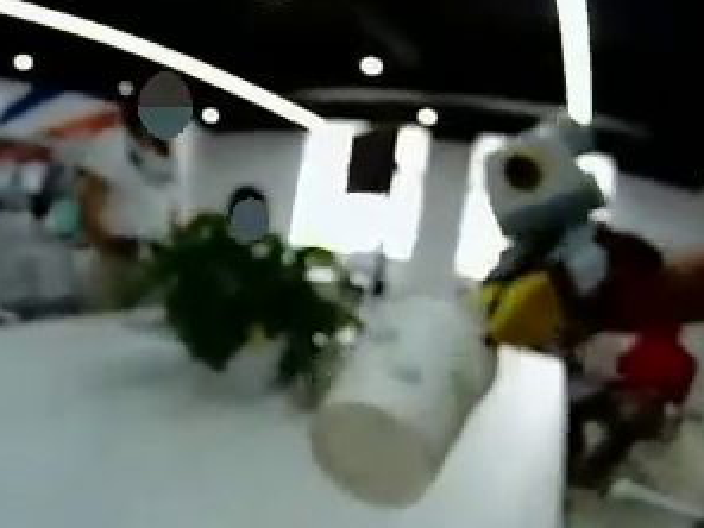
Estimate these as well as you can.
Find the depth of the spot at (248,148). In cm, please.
roughly 622.6 cm
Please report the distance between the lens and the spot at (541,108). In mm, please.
roughly 4651 mm
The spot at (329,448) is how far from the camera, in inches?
roughly 7.5 in
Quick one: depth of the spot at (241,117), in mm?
roughly 6253 mm
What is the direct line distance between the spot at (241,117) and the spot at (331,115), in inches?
roughly 46.1 in
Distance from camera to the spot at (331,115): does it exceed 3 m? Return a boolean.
true
